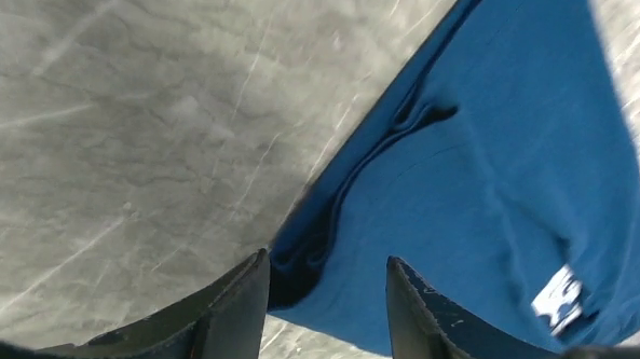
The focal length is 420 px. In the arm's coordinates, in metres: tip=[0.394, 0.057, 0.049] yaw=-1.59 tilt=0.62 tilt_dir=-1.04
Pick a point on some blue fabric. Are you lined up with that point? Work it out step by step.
Blue fabric: at (490, 173)
Spot straight below the gripper: (281, 212)
Error right in the image ≈ 0.114 m
Error up in the image ≈ -0.006 m, after correcting for the viewing angle (in raw pixels, the point is above the landing spot)
Image right, in the arm's axes = (cos(yaw), sin(yaw)) = (cos(-1.59), sin(-1.59)) = (-0.019, -1.000)
Image up, in the arm's axes = (-sin(yaw), cos(yaw)) = (1.000, -0.019)
Move = error right × image right + error up × image up = 0.114 × (-0.019, -1.000) + (-0.006) × (1.000, -0.019) = (-0.008, -0.114) m
New position = tip + move = (0.394, 0.057) + (-0.008, -0.114) = (0.386, -0.057) m
Distance to move = √((-0.008)² + (-0.114)²) = 0.114 m
Lined up (within 0.02 m)? 0.114 ≥ 0.02, so no
